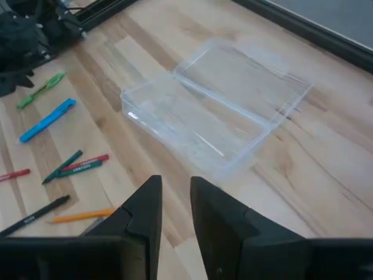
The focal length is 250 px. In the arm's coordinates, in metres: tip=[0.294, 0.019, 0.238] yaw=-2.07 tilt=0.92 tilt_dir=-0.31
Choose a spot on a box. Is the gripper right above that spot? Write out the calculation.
Box: pixel (214, 116)
Spot straight below the gripper: (208, 255)
Offset right in the image ~ 0.032 m
Offset up in the image ~ 0.212 m
Image right, in the arm's axes = (cos(yaw), sin(yaw)) = (cos(-2.07), sin(-2.07)) = (-0.479, -0.878)
Image up, in the arm's axes = (-sin(yaw), cos(yaw)) = (0.878, -0.479)
Move = offset right * image right + offset up * image up = 0.032 * (-0.479, -0.878) + 0.212 * (0.878, -0.479) = (0.171, -0.130) m
New position = tip + move = (0.294, 0.019) + (0.171, -0.130) = (0.465, -0.111) m
Length of the move = sqrt(0.171**2 + (-0.130)**2) = 0.215 m
Lined up (within 0.02 m)? 0.215 >= 0.02, so no
